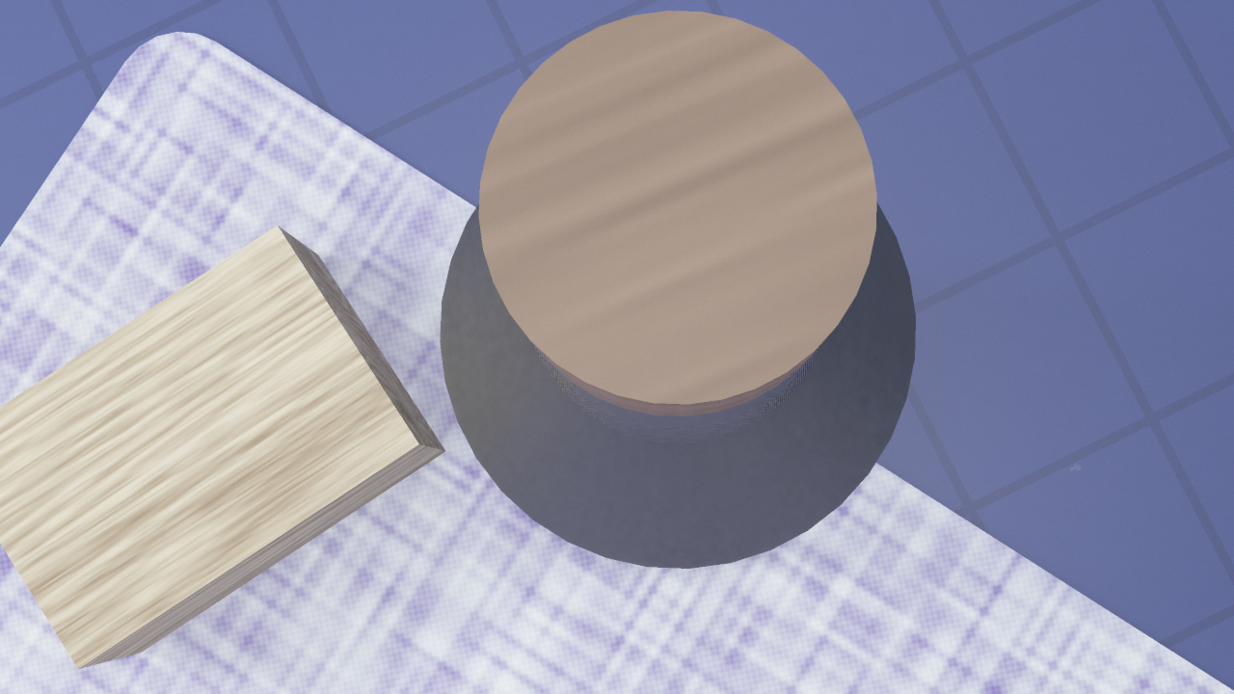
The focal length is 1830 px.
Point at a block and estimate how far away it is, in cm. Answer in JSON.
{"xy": [200, 449], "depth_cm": 33.1}
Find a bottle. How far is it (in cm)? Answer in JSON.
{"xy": [678, 296], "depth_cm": 13.7}
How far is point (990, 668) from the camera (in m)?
0.361
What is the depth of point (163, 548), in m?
0.330
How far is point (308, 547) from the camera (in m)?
0.367
